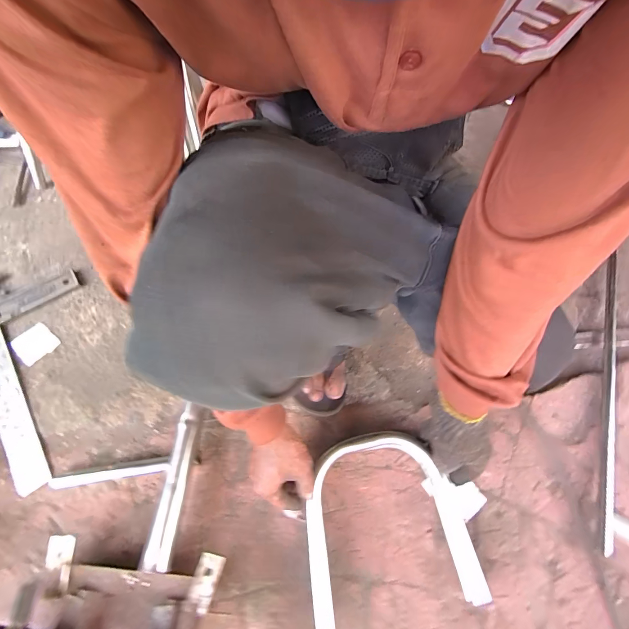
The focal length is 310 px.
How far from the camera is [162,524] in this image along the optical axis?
0.417 meters

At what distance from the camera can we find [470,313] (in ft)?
0.909

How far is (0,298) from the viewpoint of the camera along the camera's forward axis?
0.598 m

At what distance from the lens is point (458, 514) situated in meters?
0.428

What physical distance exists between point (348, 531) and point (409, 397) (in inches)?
8.69

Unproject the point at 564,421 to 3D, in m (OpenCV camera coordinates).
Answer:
(0.413, 0.175, 0.496)

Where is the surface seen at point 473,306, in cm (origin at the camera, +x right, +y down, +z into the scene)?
(14.5, -0.8, 27.2)

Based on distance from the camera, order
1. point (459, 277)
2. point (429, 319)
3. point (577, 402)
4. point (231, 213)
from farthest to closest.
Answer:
point (577, 402) > point (429, 319) > point (459, 277) > point (231, 213)

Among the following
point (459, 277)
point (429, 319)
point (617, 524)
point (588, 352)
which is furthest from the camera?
point (588, 352)

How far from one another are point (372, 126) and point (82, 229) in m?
0.236

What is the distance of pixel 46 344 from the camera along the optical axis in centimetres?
57.1

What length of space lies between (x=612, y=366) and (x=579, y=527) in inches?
10.70

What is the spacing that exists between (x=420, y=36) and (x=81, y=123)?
0.629 feet

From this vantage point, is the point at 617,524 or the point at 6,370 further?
the point at 6,370

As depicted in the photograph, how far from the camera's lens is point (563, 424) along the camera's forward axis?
496 millimetres

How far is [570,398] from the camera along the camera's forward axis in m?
0.513

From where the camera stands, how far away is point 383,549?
0.439m

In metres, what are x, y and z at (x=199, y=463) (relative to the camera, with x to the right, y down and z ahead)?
(-0.174, 0.226, 0.480)

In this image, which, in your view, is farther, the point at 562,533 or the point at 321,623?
the point at 562,533

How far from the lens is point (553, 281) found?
0.237 metres

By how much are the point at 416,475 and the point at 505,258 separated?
1.253 feet

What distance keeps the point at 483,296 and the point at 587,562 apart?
0.447m
